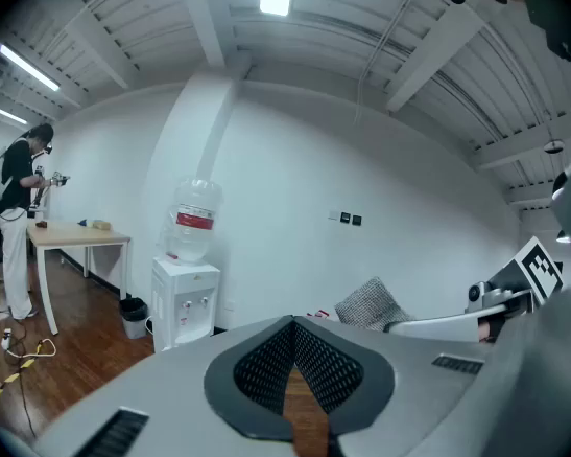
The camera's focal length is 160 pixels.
(1) Next: pixel 159,159 or pixel 220,189, which is closer to the camera? Answer in a sentence.
Solution: It's pixel 220,189.
(2) Of pixel 206,329 and pixel 421,240, which has the smaller depth? Answer in a sentence.
Solution: That would be pixel 206,329.
(3) Is pixel 269,258 nearer than 2m to the camera or not?
Solution: Yes
(4) What's the camera depth reading for pixel 293,257? (in m) Tell me briefly.
Solution: Estimated at 1.30m.
